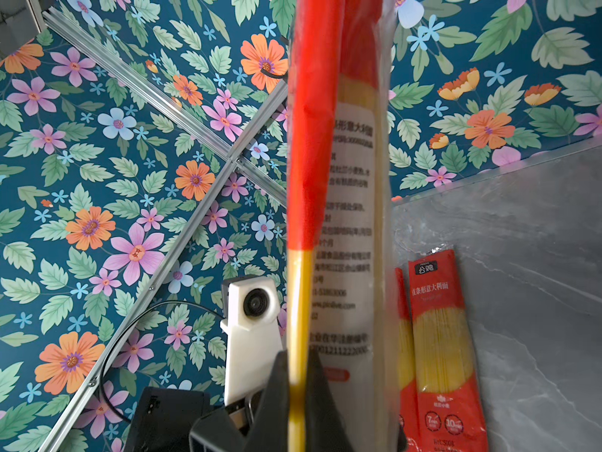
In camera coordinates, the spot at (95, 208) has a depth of 633 millimeters.
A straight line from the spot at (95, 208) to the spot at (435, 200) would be 831 millimeters long.
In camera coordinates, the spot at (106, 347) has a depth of 577 millimeters.
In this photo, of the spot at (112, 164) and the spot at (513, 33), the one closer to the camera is the spot at (513, 33).
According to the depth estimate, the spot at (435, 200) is 573 millimeters from the camera.
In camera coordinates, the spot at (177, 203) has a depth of 742 millimeters.
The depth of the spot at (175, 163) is 755 millimeters.
